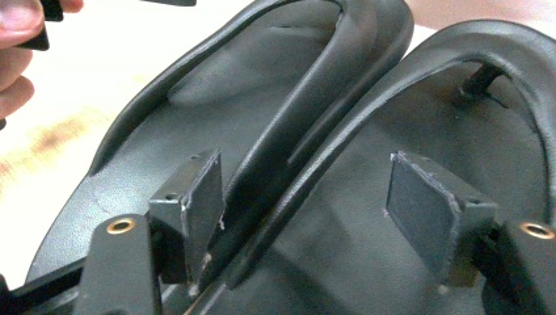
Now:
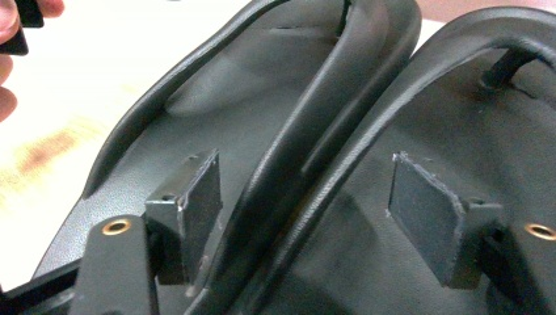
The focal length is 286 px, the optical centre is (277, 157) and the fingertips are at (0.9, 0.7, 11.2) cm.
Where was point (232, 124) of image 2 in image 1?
[229, 115]
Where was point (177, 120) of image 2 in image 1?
[178, 109]
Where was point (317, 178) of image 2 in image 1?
[299, 169]
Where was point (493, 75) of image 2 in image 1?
[473, 84]
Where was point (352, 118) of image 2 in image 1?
[337, 116]
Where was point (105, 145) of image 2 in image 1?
[111, 130]
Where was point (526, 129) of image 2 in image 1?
[497, 136]
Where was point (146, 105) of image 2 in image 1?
[149, 95]
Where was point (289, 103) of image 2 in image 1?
[283, 99]
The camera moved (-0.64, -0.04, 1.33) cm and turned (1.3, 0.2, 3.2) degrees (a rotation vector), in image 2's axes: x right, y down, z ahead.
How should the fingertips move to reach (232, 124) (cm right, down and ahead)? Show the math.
In image 1: (229, 115)
Lens distortion: small
Corrected for the turn = (229, 115) rotated by (-1.3, -0.2, -3.2) degrees = (226, 124)
Parallax in x = 226 - 232 = -6 px, too small to triangulate
Estimated depth ≈ 18.1 cm
Right of the camera = (x - centre x) · depth / focal length = (232 - 277) · 18.1 / 286 = -2.8 cm
Down from the camera = (y - centre y) · depth / focal length = (124 - 157) · 18.1 / 286 = -2.1 cm
From the fingertips = (right, down, depth) - fingertips = (-2.8, -2.1, 18.1) - (0.9, 0.7, 11.2) = (-3.7, -2.8, 6.9) cm
Would the fingertips close on that exact spot? no
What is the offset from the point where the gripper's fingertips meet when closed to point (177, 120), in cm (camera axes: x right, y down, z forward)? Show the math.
In image 1: (178, 109)
Lens distortion: small
Corrected for the turn = (178, 109) rotated by (-1.3, -0.2, -3.2) degrees = (175, 121)
Parallax in x = 175 - 177 = -2 px, too small to triangulate
Estimated depth ≈ 18.5 cm
Right of the camera = (x - centre x) · depth / focal length = (177 - 277) · 18.5 / 286 = -6.5 cm
Down from the camera = (y - centre y) · depth / focal length = (120 - 157) · 18.5 / 286 = -2.4 cm
From the fingertips = (right, down, depth) - fingertips = (-6.5, -2.4, 18.5) - (0.9, 0.7, 11.2) = (-7.4, -3.1, 7.3) cm
Would the fingertips close on that exact spot? no
